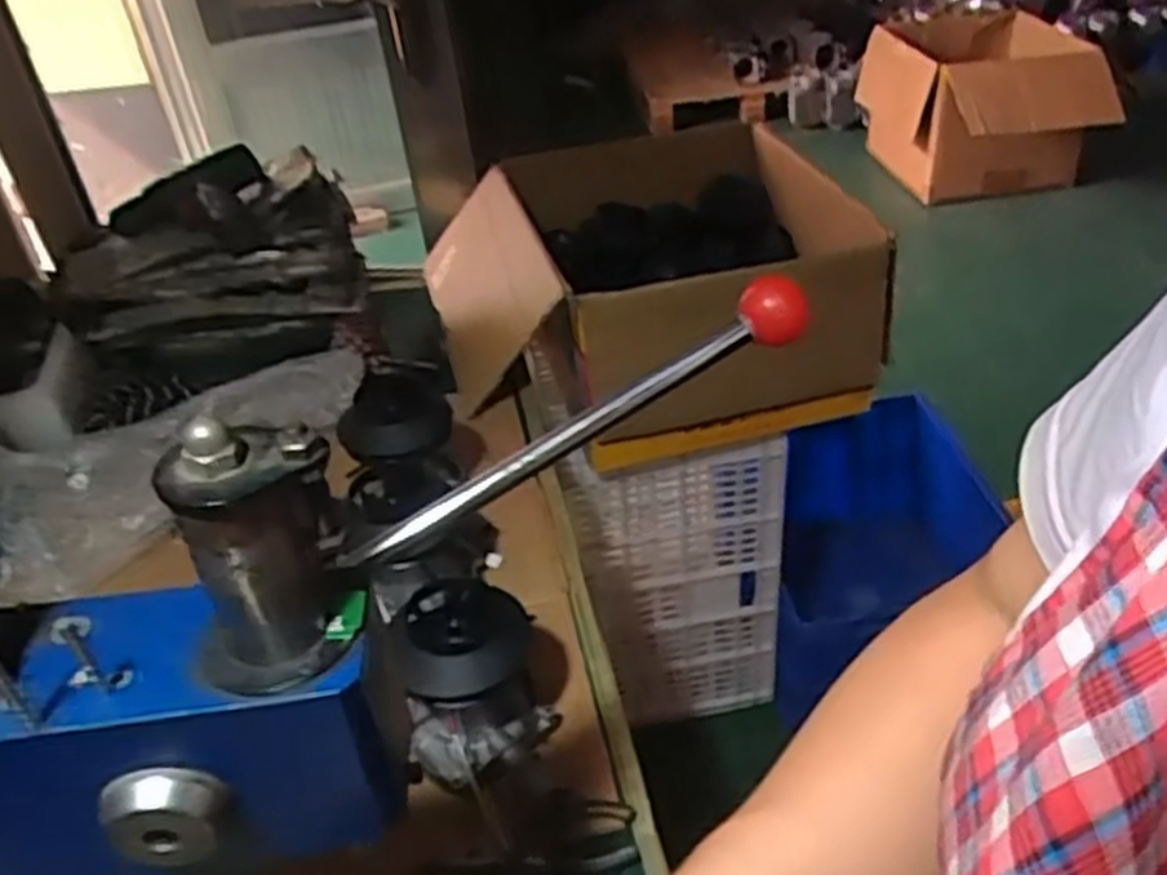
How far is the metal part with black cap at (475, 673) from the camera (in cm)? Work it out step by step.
Opposite edges: (433, 582), (494, 777)
Real size ~ 15.5 cm
Apparent size = sqrt((494 - 433)**2 + (777 - 582)**2) = 204 px
Focal length ~ 990 px
Depth = focal length * real size / apparent size = 990 * 15.5 / 204 = 75.2 cm
